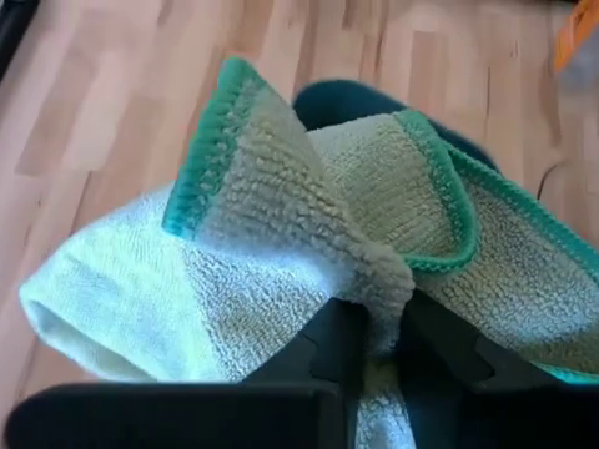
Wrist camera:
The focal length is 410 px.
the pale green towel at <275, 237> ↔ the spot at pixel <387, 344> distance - 1.5 inches
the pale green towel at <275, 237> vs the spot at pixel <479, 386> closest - the spot at pixel <479, 386>
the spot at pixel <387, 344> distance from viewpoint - 3.7 inches
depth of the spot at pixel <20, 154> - 17.7 inches
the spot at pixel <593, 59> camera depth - 16.5 inches
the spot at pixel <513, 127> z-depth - 17.3 inches
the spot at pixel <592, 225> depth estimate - 15.7 inches
